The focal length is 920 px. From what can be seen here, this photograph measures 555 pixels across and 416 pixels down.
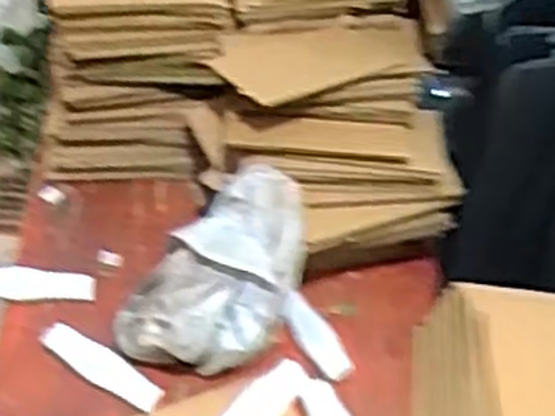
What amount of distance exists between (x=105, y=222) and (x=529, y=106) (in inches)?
13.74

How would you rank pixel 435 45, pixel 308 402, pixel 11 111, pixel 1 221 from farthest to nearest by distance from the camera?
pixel 11 111 → pixel 1 221 → pixel 435 45 → pixel 308 402

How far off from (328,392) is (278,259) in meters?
0.10

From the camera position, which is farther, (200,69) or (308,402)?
(200,69)

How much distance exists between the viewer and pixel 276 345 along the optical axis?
2.289ft

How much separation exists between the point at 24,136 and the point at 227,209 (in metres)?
1.40

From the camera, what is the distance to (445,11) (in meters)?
0.73

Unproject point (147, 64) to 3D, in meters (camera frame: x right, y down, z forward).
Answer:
(-0.106, -0.118, 0.749)

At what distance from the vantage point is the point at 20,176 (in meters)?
1.87

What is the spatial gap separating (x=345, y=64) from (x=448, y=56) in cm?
8.1

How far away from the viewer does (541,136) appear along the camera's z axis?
662 mm

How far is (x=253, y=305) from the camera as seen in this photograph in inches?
25.30

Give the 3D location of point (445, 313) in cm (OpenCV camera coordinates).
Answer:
(12.2, 7.6, 68.4)

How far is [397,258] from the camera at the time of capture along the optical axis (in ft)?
2.51

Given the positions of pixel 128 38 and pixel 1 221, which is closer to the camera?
pixel 128 38

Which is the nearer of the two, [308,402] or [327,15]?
[308,402]

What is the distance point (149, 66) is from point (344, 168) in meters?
0.18

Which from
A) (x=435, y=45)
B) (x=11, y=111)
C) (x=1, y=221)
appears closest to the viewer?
(x=435, y=45)

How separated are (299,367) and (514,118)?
233 millimetres

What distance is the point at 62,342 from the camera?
0.68m

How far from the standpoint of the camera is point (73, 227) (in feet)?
2.49

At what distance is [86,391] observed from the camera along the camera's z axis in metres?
0.67

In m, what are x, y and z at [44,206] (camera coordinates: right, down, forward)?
(-0.198, -0.001, 0.774)
